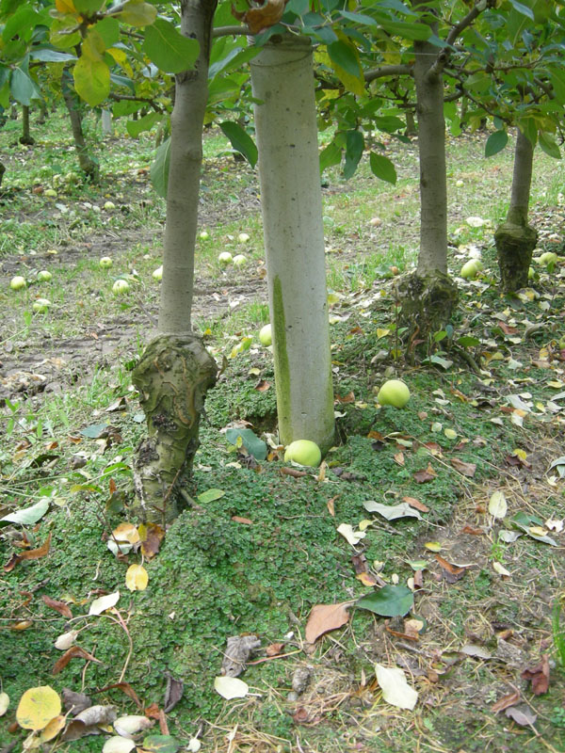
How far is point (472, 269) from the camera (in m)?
2.565
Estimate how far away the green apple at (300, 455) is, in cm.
175.0
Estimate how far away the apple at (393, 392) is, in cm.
195.0
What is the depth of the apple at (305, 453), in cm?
175.0
